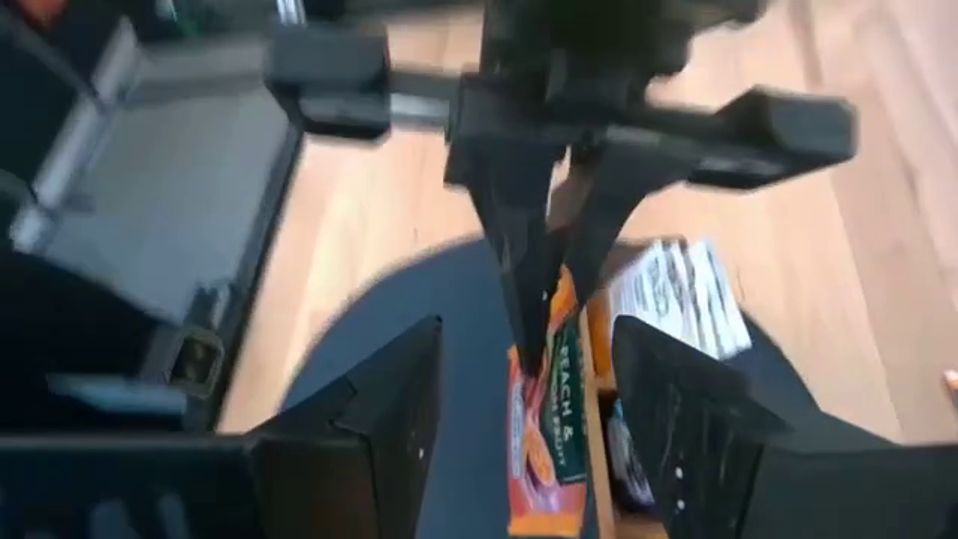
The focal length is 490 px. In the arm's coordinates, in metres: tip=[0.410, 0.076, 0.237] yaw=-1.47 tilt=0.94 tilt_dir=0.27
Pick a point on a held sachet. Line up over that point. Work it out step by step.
Held sachet: at (553, 396)
Going straight down, the gripper lands at: (548, 416)
Error right in the image ≈ 0.002 m
Error up in the image ≈ 0.006 m
Image right, in the arm's axes = (cos(yaw), sin(yaw)) = (cos(-1.47), sin(-1.47)) = (0.101, -0.995)
Image up, in the arm's axes = (-sin(yaw), cos(yaw)) = (0.995, 0.101)
Move = error right · image right + error up · image up = 0.002 · (0.101, -0.995) + 0.006 · (0.995, 0.101) = (0.006, -0.001) m
New position = tip + move = (0.410, 0.076) + (0.006, -0.001) = (0.416, 0.075) m
Distance to move = √(0.006² + (-0.001)²) = 0.006 m
Lined up already (within 0.02 m)? 0.006 < 0.02, so yes
